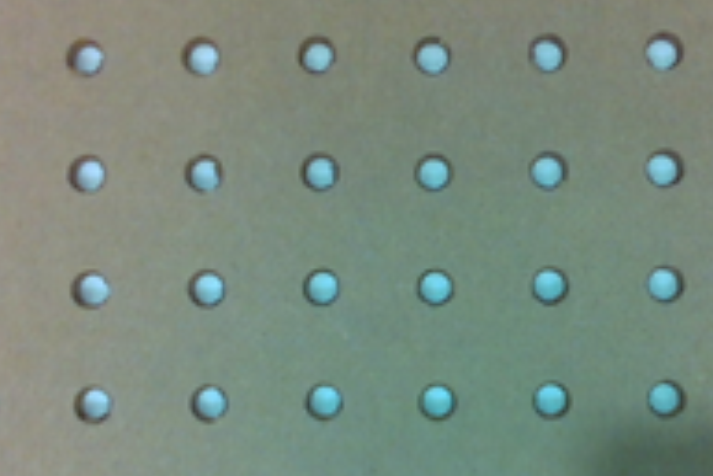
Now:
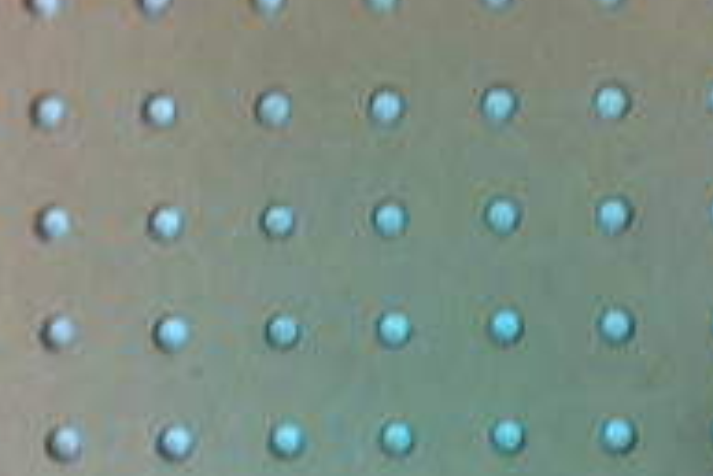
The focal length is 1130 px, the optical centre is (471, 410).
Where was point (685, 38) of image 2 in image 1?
[506, 226]
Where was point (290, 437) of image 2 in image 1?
out of view
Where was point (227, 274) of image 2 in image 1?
[35, 460]
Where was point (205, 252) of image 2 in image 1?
[12, 437]
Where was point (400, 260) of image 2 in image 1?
[216, 446]
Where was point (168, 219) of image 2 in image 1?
out of view
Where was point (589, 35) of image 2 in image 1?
[409, 221]
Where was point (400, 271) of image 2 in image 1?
[216, 457]
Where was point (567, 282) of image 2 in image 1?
[387, 470]
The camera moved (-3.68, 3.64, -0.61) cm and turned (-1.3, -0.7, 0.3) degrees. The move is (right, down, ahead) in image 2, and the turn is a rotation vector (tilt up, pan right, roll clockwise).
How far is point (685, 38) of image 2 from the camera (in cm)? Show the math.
Same point in image 1: (506, 226)
Lens distortion: small
Corrected for the turn = (506, 226) rotated by (1.3, 0.7, -0.3) degrees = (519, 199)
Parallax in x = 519 - 685 = -166 px
Pixels from centre = 519 - 471 = 48 px
Depth = (focal length * move right - pixels from centre * move ahead) / parallax = (1130 * (-3.68) - 48 * (-0.61)) / (-166) = (-4158.4 - (-29.28)) / (-166) = -4129.12 / (-166) = 24.9 cm
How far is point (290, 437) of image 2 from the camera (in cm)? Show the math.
Same point in image 1: out of view, so can't triangulate
Depth by eye ~ 25.7 cm
